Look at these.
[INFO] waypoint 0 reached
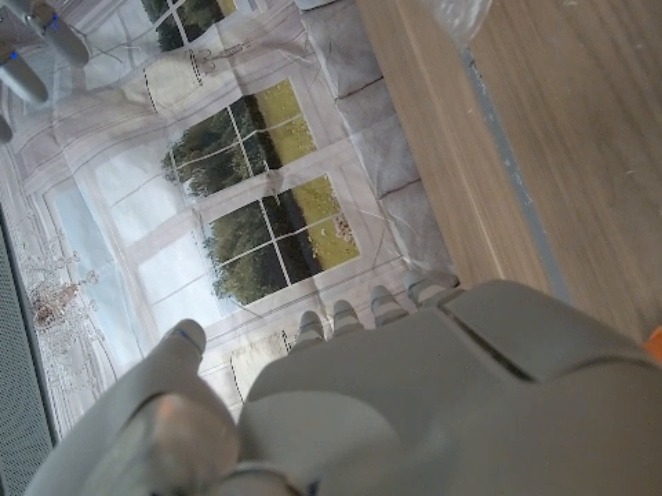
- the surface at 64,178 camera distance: 22.7 inches
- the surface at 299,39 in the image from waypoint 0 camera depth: 23.2 inches
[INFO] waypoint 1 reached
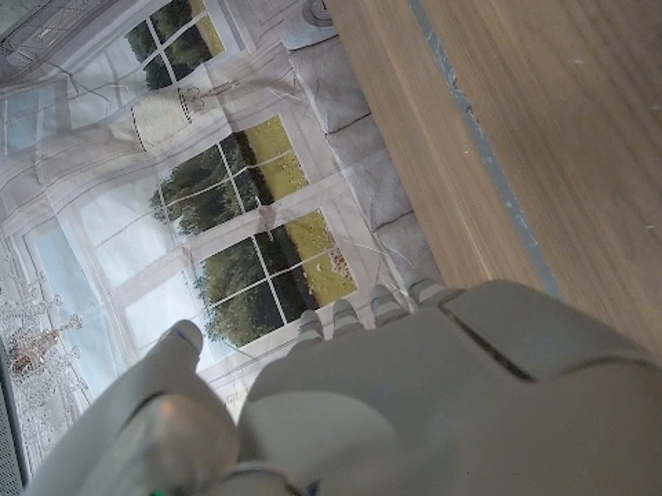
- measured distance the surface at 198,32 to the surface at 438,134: 22.6 inches
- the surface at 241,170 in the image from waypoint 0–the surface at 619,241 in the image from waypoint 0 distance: 19.2 inches
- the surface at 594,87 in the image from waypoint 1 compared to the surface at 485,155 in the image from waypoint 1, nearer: the surface at 594,87 in the image from waypoint 1
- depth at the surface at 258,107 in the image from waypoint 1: 22.9 inches
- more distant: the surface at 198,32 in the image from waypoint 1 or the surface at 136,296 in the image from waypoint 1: the surface at 198,32 in the image from waypoint 1
